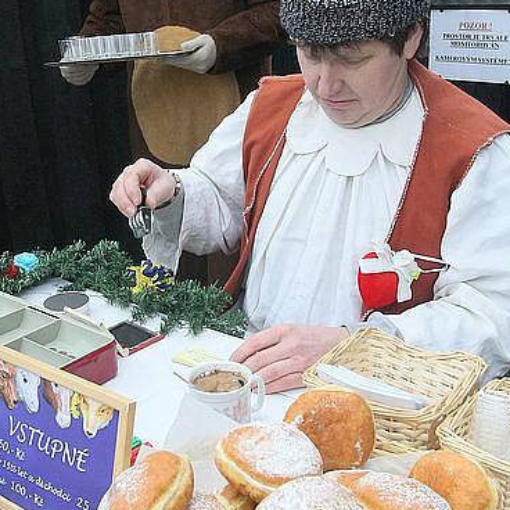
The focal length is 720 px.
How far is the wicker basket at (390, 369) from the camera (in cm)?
100.4
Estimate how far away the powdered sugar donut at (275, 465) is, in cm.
69.5
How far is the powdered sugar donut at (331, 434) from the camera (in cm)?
79.0
